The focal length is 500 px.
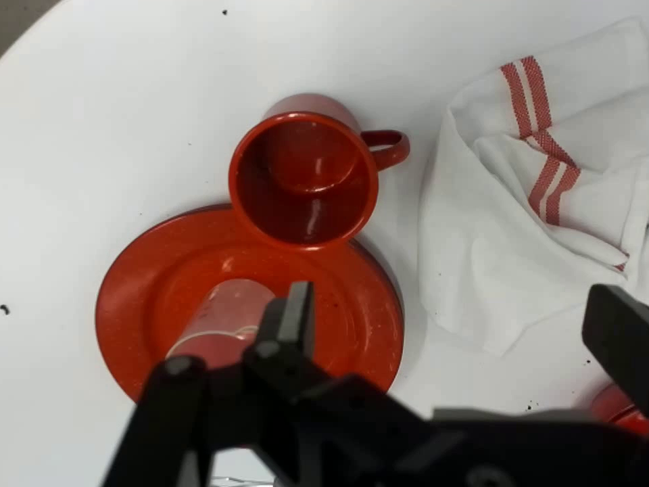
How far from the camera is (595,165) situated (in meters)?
0.342

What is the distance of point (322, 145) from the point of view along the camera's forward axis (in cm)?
36.9

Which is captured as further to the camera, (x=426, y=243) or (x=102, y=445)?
(x=102, y=445)

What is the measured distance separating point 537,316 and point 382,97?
220 mm

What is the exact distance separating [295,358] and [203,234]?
0.992 feet

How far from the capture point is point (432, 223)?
1.209 ft

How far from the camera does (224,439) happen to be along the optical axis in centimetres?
11.3

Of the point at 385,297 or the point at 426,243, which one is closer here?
the point at 426,243

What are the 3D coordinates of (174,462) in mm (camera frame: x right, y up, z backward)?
(-25, -36, -83)

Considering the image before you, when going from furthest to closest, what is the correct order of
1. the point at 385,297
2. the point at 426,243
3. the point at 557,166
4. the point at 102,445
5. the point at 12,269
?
1. the point at 102,445
2. the point at 12,269
3. the point at 385,297
4. the point at 426,243
5. the point at 557,166

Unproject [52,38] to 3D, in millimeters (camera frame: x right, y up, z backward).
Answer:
(-187, 142, -356)

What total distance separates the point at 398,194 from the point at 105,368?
0.333m

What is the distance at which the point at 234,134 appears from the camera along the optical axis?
37.8 centimetres

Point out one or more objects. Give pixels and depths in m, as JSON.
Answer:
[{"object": "mug", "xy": [309, 180], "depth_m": 0.384}]

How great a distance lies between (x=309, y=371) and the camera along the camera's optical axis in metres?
0.108

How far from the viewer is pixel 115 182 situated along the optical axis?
1.319 feet

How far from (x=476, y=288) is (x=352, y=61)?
0.199 metres

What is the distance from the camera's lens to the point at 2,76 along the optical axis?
14.62 inches
